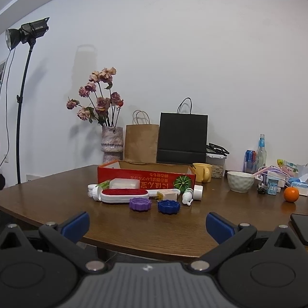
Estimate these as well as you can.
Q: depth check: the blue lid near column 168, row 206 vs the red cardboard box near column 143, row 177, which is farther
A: red cardboard box
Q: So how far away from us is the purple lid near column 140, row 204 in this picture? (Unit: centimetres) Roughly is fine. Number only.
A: 41
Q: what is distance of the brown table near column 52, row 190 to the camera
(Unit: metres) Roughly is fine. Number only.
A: 0.52
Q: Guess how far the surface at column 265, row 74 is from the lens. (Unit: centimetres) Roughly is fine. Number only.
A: 89
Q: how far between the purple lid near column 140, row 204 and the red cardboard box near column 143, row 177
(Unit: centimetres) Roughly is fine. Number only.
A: 17
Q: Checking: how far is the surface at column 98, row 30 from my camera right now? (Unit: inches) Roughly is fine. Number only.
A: 44
